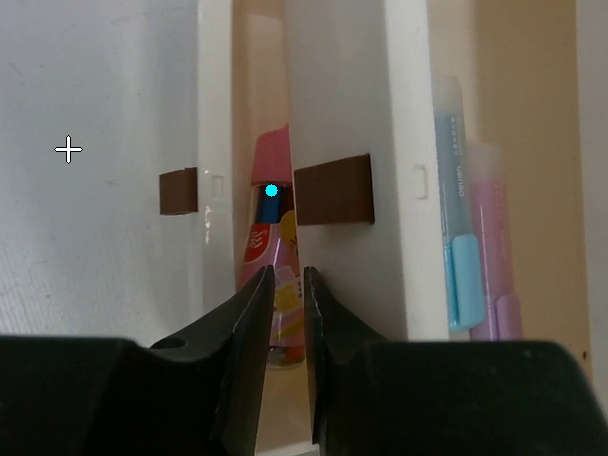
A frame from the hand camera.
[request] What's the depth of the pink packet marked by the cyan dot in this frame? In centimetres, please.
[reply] 19cm.
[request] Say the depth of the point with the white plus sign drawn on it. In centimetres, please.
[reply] 26cm.
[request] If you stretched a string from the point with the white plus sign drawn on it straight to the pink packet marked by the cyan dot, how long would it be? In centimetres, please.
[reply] 17cm.
